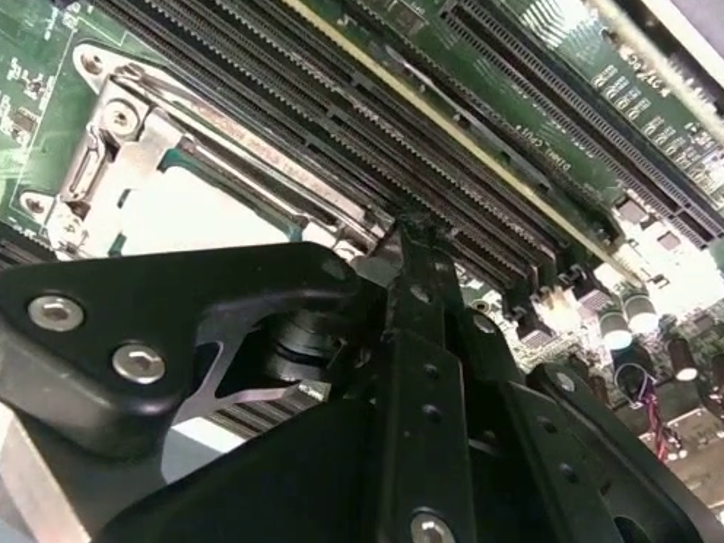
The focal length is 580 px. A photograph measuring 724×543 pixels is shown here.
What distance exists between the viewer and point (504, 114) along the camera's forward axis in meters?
0.139

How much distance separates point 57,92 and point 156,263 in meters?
0.093

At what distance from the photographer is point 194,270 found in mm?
91

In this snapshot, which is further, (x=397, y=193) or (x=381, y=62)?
(x=397, y=193)

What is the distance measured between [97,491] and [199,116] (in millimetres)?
106

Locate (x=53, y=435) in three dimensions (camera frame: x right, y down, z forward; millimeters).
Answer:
(-36, 19, 68)

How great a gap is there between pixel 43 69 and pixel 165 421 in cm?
12.0

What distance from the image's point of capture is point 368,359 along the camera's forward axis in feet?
0.333

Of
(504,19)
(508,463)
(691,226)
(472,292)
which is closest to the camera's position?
(508,463)

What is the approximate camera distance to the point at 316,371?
110 millimetres

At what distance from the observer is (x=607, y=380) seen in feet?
0.621

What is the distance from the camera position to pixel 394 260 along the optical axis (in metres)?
0.141

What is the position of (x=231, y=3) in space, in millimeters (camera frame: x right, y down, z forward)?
(-29, -59, 129)

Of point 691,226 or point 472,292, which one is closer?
point 691,226

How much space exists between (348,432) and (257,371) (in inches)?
1.25

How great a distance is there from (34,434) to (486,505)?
0.058 meters

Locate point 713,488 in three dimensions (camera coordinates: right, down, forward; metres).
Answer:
(0.107, 0.066, 0.171)

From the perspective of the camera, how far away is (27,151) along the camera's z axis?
16.6 centimetres

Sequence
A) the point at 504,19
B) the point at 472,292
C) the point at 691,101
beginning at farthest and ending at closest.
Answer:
1. the point at 472,292
2. the point at 504,19
3. the point at 691,101

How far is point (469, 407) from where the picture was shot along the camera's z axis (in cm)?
10.3

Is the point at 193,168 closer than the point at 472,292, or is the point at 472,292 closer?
the point at 193,168

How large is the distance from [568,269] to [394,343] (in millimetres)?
75

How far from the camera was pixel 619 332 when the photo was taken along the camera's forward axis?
0.166 m
